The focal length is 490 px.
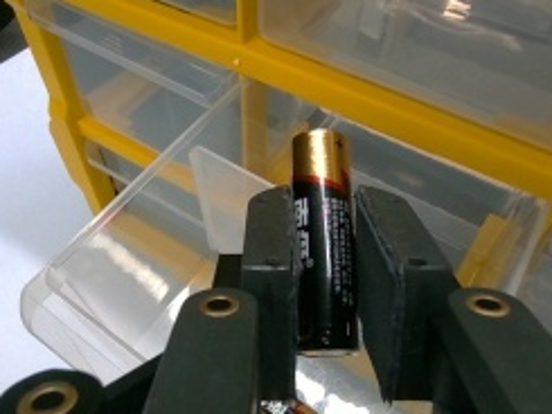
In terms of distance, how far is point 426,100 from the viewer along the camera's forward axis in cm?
16.0

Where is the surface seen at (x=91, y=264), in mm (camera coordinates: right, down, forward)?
(-59, 18, 158)

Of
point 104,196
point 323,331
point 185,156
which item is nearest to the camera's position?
point 323,331

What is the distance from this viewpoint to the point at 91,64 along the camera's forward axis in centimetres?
24.6

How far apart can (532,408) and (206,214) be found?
16.6 cm

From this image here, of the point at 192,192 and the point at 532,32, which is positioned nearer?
the point at 532,32

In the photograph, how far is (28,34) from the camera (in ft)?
0.81

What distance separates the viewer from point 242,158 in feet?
0.71

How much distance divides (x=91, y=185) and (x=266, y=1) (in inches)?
8.21

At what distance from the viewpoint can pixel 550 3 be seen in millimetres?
120

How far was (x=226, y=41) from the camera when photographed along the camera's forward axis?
0.597ft

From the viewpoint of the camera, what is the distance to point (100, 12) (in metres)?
0.21

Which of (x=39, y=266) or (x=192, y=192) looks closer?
(x=192, y=192)

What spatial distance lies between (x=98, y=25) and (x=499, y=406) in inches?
8.55

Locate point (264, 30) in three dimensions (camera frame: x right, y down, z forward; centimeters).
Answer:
(-0.4, -6.4, 17.4)

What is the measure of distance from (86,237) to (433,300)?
0.370ft

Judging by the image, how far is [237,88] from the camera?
0.19 m

